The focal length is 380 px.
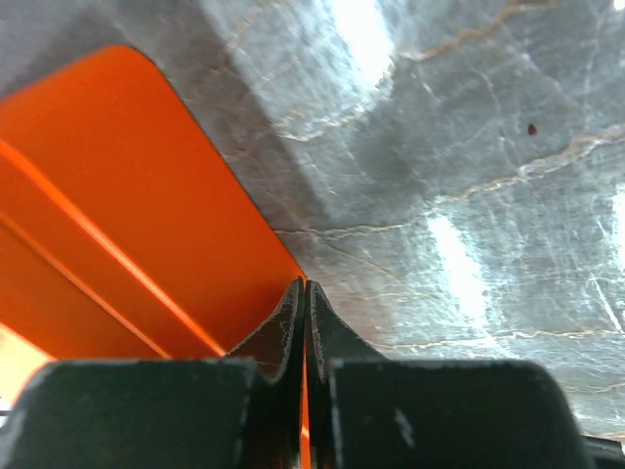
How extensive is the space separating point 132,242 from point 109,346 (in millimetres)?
28

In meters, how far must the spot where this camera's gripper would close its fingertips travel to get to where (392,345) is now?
0.058

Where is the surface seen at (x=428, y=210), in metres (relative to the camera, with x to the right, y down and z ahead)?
(0.036, -0.008, 0.116)

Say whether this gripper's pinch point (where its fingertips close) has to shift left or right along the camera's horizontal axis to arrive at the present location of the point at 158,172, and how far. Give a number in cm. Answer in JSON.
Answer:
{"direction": "left", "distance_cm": 4.2}

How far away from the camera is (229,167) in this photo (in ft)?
0.442

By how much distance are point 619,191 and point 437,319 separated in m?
0.079

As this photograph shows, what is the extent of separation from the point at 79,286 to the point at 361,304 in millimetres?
107

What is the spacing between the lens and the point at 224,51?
10.3 cm

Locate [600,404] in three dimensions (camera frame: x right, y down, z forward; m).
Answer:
(0.116, 0.068, 0.152)

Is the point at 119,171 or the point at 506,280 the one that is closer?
the point at 119,171

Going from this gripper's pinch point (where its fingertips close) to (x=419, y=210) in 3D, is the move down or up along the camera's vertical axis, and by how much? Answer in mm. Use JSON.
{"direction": "up", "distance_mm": 28}

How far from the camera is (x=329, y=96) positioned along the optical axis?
0.102 m

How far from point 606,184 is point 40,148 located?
13.3cm

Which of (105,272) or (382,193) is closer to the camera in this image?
(105,272)

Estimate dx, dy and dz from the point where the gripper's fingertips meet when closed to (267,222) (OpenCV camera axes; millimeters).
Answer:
(-15, -26, -1)

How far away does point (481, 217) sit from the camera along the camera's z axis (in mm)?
111

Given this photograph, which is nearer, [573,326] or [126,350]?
[126,350]

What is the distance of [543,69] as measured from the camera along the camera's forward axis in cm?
7.9

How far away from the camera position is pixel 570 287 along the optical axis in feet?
0.381

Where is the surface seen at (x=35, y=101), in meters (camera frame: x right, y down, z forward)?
(-0.065, -0.032, 0.089)

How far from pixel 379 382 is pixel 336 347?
5.3cm

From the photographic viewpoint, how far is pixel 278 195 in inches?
5.34

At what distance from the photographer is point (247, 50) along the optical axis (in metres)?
0.101

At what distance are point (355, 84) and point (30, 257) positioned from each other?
8.8 cm

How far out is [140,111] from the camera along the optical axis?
0.353 feet
